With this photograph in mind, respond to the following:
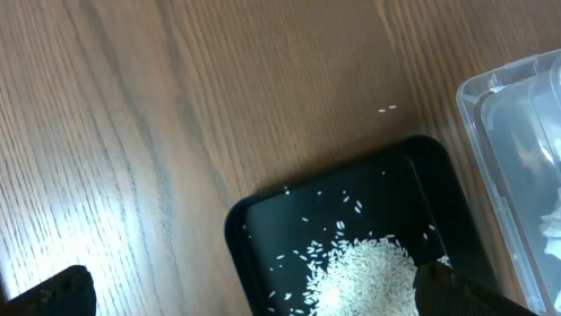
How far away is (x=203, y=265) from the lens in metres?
0.31

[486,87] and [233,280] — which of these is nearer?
[233,280]

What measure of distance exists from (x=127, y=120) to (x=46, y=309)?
256 mm

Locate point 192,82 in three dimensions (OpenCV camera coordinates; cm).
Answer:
(-7.7, -6.6, 31.4)

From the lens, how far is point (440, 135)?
1.121 ft

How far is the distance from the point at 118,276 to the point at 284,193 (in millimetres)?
155

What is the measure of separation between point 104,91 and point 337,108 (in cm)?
20.3

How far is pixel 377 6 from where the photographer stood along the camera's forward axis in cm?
34.2

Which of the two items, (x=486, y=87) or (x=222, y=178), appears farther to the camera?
(x=486, y=87)

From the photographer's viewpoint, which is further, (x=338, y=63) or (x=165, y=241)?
(x=338, y=63)

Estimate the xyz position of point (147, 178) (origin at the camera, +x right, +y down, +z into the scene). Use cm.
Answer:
(-11.3, 1.7, 30.4)

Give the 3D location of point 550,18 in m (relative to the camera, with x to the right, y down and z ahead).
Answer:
(0.255, -0.132, 0.365)

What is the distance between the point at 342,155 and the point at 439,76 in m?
0.12

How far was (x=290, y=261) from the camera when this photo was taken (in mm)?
313

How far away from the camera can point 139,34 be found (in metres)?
0.31

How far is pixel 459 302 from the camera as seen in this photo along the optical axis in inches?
3.17

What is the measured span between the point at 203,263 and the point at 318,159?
13.3 cm

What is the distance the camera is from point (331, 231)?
12.58 inches

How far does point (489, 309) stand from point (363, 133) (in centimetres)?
26.7

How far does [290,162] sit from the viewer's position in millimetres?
321

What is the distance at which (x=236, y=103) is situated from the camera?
318 millimetres
